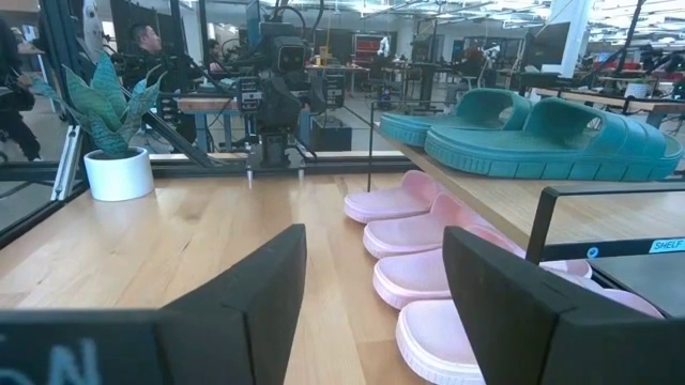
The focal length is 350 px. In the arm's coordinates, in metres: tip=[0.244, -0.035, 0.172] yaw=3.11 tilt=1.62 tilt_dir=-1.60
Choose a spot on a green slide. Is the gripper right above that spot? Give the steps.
Green slide: at (622, 150)
Going straight down, the gripper lands: below the image
Error right in the image ≈ 0.238 m
Error up in the image ≈ 0.209 m
Image right, in the arm's axes = (cos(yaw), sin(yaw)) = (cos(3.11), sin(3.11)) = (-1.000, 0.032)
Image up, in the arm's axes = (-sin(yaw), cos(yaw)) = (-0.032, -1.000)
Move = error right × image right + error up × image up = 0.238 × (-1.000, 0.032) + 0.209 × (-0.032, -1.000) = (-0.245, -0.201) m
Goal = tip + move = (0.244, -0.035) + (-0.245, -0.201) = (-0.001, -0.236) m
Distance to move = √((-0.245)² + (-0.201)²) = 0.317 m
Lined up (within 0.02 m)? 0.317 ≥ 0.02, so no
